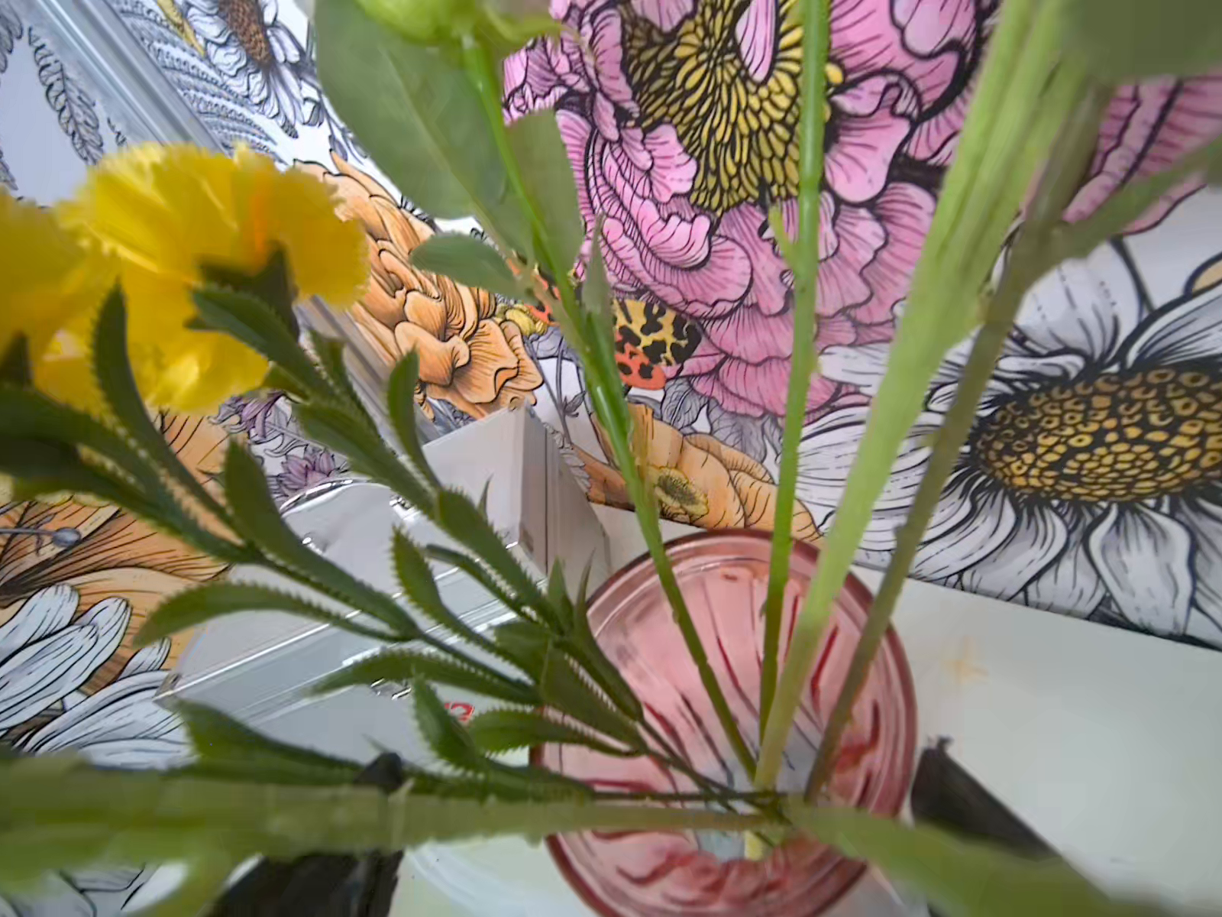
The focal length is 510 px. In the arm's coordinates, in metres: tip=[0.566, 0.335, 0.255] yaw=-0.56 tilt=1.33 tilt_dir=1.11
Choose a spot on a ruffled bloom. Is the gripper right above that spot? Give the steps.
Ruffled bloom: pixel (673, 84)
Going straight down, the gripper lands: below the image
Error right in the image ≈ 0.029 m
Error up in the image ≈ 0.240 m
Image right, in the arm's axes = (cos(yaw), sin(yaw)) = (cos(-0.56), sin(-0.56)) = (0.847, -0.531)
Image up, in the arm's axes = (-sin(yaw), cos(yaw)) = (0.531, 0.847)
Move = error right × image right + error up × image up = 0.029 × (0.847, -0.531) + 0.240 × (0.531, 0.847) = (0.152, 0.188) m
New position = tip + move = (0.566, 0.335) + (0.152, 0.188) = (0.718, 0.523) m
Length of the move = √(0.152² + 0.188²) = 0.242 m
Lined up (within 0.02 m)? 0.242 ≥ 0.02, so no
